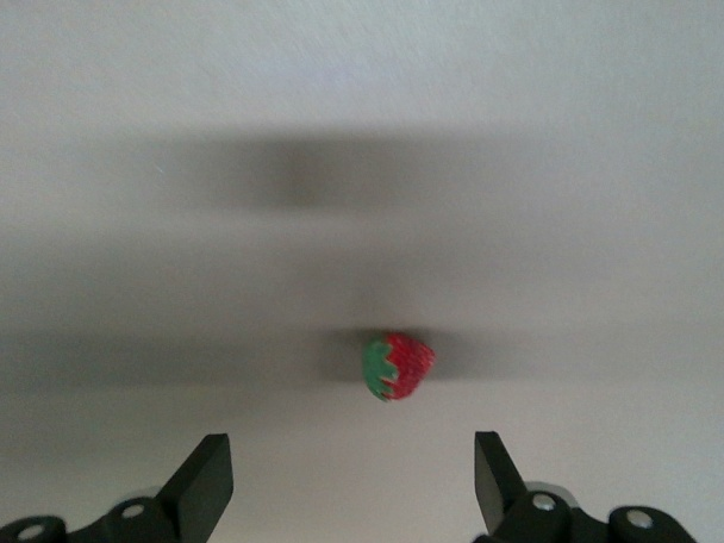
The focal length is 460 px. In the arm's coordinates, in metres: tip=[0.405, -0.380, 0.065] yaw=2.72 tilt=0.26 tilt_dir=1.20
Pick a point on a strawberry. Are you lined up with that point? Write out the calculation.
Strawberry: at (398, 362)
Going straight down, the gripper lands at: (358, 366)
Offset right in the image ≈ 0.018 m
Offset up in the image ≈ 0.008 m
Image right, in the arm's axes = (cos(yaw), sin(yaw)) = (cos(2.72), sin(2.72)) = (-0.912, 0.409)
Image up, in the arm's axes = (-sin(yaw), cos(yaw)) = (-0.409, -0.912)
Move = offset right × image right + offset up × image up = 0.018 × (-0.912, 0.409) + 0.008 × (-0.409, -0.912) = (-0.020, 0.000) m
Goal = tip + move = (0.405, -0.380) + (-0.020, 0.000) = (0.385, -0.380) m
Distance to move = √((-0.020)² + 0.000²) = 0.02000 m
Lined up (within 0.02 m)? 0.02000 ≥ 0.02, so no
